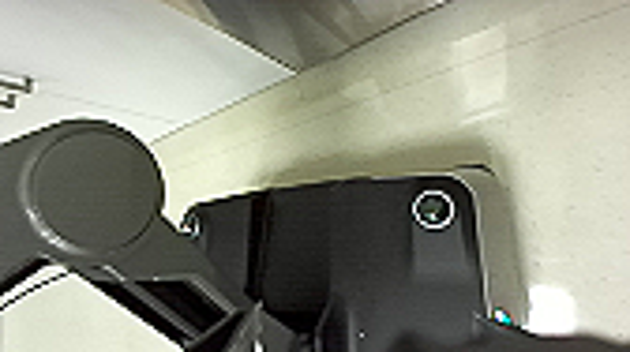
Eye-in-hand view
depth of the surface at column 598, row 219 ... 577 millimeters.
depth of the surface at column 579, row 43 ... 610 millimeters.
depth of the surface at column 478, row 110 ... 688 millimeters.
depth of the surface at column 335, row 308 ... 514 millimeters.
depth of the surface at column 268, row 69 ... 819 millimeters.
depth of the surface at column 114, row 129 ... 295 millimeters.
